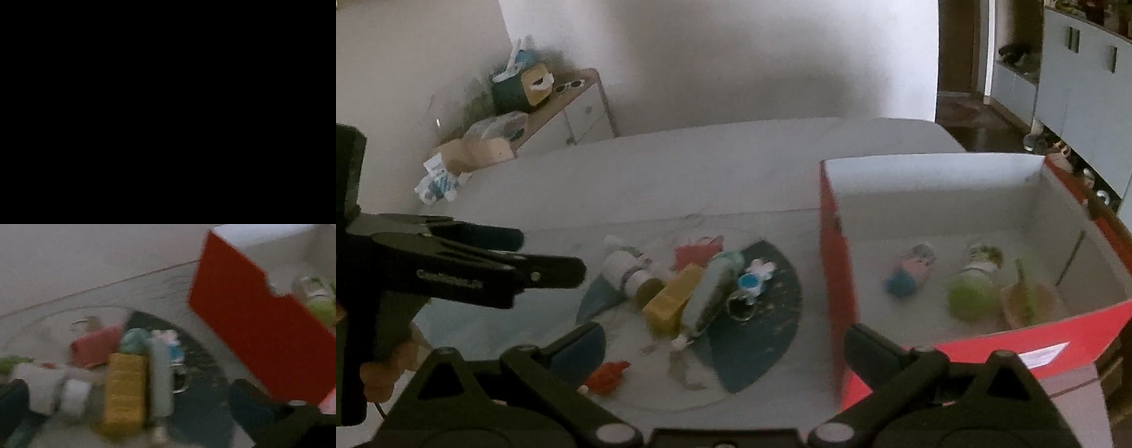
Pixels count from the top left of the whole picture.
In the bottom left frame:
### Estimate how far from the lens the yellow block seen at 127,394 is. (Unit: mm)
264mm.

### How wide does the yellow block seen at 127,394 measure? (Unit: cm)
3.5cm

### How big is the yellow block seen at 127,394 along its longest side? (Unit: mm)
Looks like 74mm.

